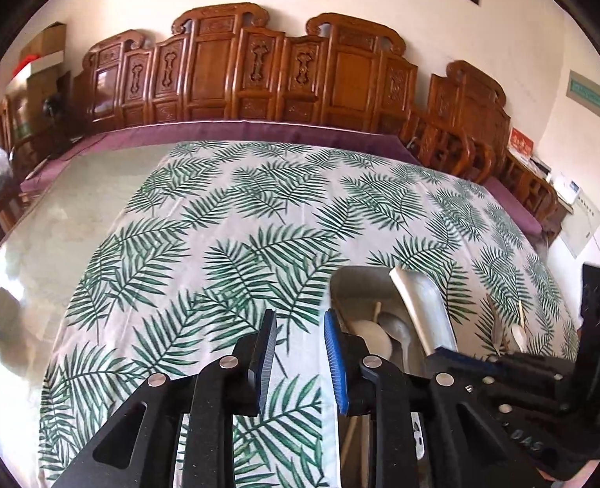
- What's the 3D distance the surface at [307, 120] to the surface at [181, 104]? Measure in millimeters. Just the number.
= 658
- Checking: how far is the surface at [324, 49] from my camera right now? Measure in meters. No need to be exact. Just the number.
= 0.88
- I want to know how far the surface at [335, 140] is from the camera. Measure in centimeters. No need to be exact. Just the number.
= 94
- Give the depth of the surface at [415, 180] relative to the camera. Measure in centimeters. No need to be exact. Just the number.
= 52
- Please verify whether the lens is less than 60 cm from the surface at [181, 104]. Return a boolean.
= false
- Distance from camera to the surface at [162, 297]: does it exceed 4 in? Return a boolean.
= true
